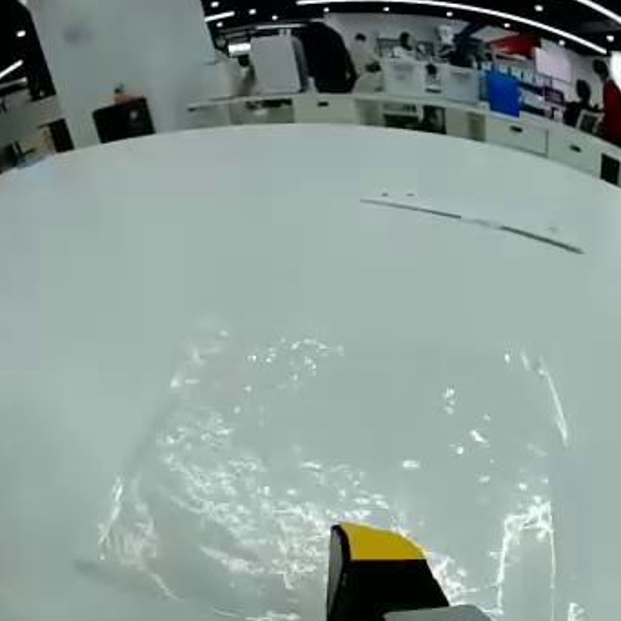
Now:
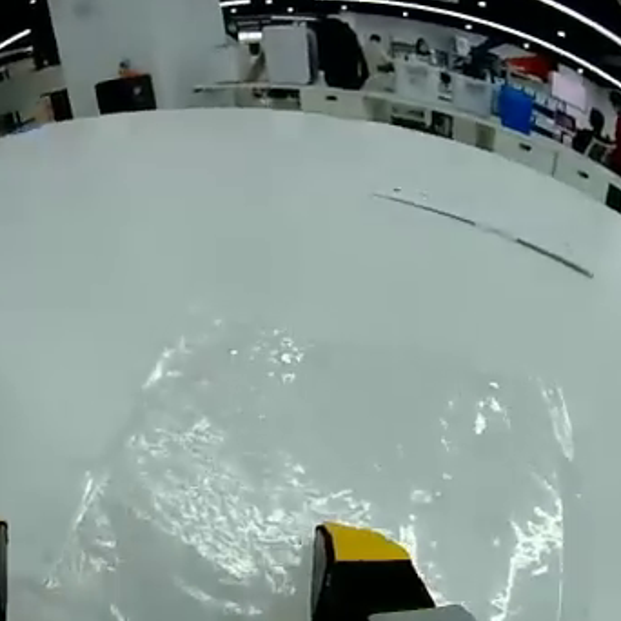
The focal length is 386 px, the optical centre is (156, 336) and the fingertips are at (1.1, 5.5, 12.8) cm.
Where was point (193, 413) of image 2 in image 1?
[210, 413]
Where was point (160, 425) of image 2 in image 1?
[181, 426]
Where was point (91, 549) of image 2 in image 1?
[133, 530]
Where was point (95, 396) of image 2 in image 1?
[120, 407]
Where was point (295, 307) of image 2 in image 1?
[296, 314]
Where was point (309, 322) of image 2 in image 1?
[311, 325]
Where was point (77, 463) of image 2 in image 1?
[103, 468]
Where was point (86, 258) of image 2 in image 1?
[100, 284]
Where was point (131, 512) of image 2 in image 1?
[162, 499]
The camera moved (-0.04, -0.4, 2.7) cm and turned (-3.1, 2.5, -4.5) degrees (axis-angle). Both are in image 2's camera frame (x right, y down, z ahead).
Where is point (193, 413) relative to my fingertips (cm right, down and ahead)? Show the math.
In image 1: (210, 413)
Lens distortion: too large to triangulate
Depth by eye ≈ 18.5 cm
Right of the camera = (x − centre x) × depth ÷ focal length = (193 − 156) × 18.5 ÷ 386 = 1.8 cm
Down from the camera = (y − centre y) × depth ÷ focal length = (413 − 336) × 18.5 ÷ 386 = 3.7 cm
Offset = (right, down, depth) − fingertips = (1.8, 3.7, 18.5) − (1.1, 5.5, 12.8) = (0.7, -1.8, 5.7) cm
Between the fingers? no
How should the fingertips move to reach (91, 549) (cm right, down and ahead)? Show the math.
In image 1: (133, 530)
Lens distortion: too large to triangulate
Depth by eye ≈ 13.6 cm
Right of the camera ≈ -2.6 cm
Down from the camera ≈ 8.5 cm
Offset = (right, down, depth) − fingertips = (-2.6, 8.5, 13.6) − (1.1, 5.5, 12.8) = (-3.7, 3.0, 0.8) cm
Between the fingers? no
